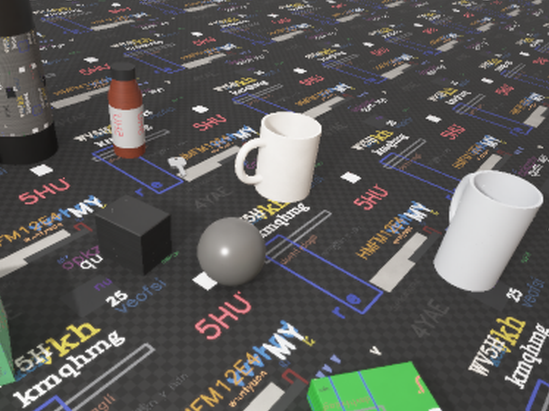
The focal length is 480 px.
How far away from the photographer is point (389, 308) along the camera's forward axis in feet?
1.544

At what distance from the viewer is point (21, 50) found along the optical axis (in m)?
0.545

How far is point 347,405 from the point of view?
0.345m

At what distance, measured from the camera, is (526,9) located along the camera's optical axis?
1730mm

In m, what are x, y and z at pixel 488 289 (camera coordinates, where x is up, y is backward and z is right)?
(-0.091, -0.511, 0.225)

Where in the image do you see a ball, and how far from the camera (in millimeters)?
[231,251], 430 millimeters

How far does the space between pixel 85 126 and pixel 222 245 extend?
1.288ft

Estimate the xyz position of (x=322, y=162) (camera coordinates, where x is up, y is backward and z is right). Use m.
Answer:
(0.059, -0.701, 0.067)

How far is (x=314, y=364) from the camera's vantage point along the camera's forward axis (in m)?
0.403

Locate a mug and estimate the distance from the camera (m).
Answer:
(485, 228), 0.468 m

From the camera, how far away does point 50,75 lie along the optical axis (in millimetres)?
851

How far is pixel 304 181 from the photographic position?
598 mm

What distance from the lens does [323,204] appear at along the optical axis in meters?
0.611
